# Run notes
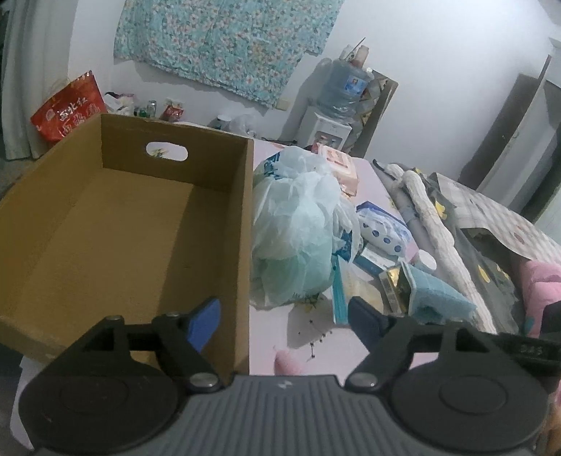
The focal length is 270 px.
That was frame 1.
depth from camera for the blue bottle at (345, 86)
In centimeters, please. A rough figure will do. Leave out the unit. 147
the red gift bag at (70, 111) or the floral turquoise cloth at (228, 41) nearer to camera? red gift bag
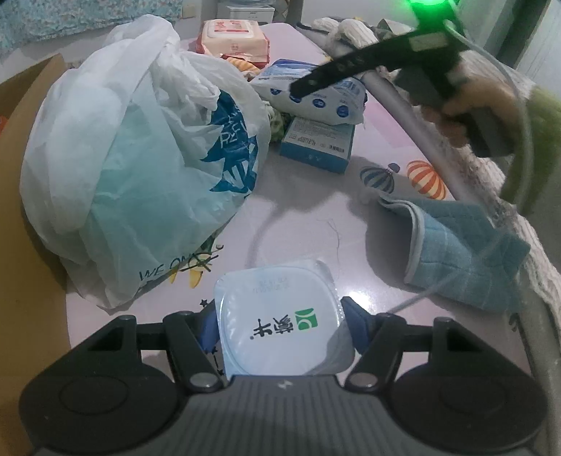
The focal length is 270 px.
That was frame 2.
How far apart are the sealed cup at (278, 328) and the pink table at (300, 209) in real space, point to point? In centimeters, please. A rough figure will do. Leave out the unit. 14
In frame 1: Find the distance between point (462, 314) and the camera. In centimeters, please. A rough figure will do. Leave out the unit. 36
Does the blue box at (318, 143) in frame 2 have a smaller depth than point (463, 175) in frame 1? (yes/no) yes
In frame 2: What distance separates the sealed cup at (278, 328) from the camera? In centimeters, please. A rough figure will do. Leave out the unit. 12
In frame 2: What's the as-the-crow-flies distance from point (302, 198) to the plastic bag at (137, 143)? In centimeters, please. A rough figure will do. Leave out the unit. 16
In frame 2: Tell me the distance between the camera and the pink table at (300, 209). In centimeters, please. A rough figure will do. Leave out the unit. 24
